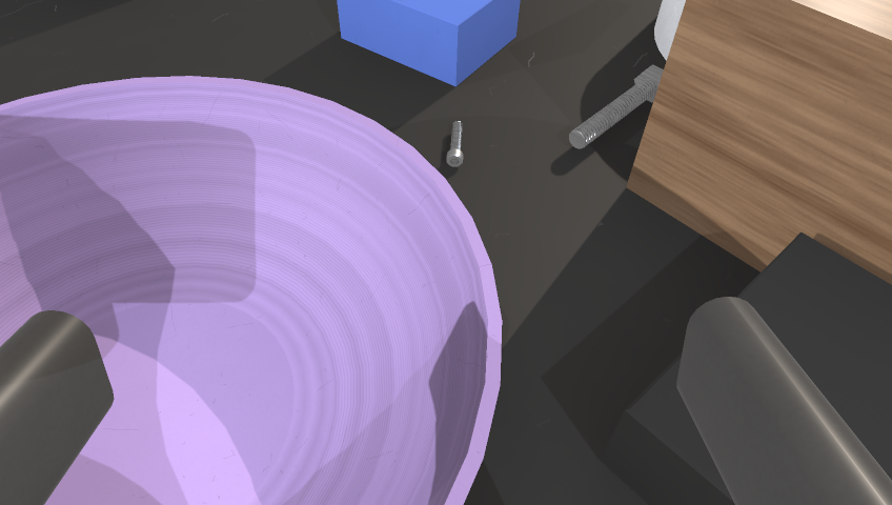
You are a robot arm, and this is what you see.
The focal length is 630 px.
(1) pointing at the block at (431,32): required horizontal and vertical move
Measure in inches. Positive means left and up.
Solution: -0.2, 1.0
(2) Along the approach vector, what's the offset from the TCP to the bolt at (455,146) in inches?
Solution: 5.6
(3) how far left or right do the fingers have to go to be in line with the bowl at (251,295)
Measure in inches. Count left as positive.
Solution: 1.9
